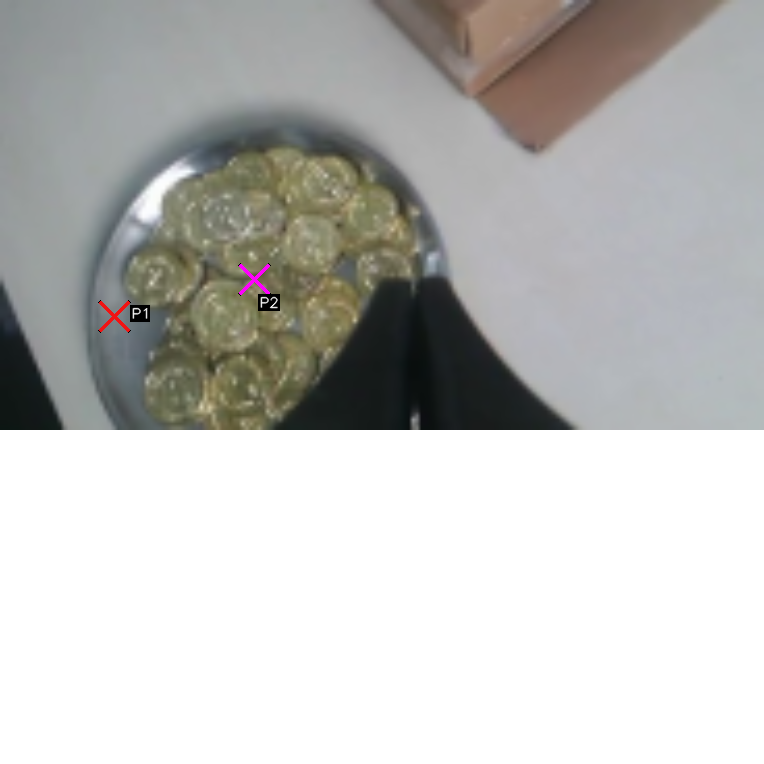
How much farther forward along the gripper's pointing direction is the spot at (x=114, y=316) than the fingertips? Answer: about 207 millimetres
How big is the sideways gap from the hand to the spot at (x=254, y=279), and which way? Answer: 86 millimetres left
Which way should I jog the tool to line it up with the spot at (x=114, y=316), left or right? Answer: left
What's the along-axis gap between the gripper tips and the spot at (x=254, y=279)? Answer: about 214 millimetres
